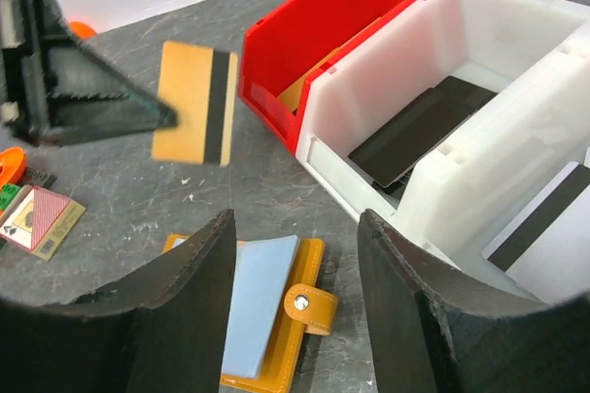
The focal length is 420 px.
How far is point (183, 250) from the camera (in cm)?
10.3
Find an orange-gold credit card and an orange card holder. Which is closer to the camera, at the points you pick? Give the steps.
Orange-gold credit card: pixel (198, 67), depth ≈ 29.8 cm
Orange card holder: pixel (310, 304), depth ≈ 25.4 cm
Depths: 25.4 < 29.8
Closer to the camera: orange card holder
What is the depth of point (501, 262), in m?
0.25
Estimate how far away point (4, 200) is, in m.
0.48
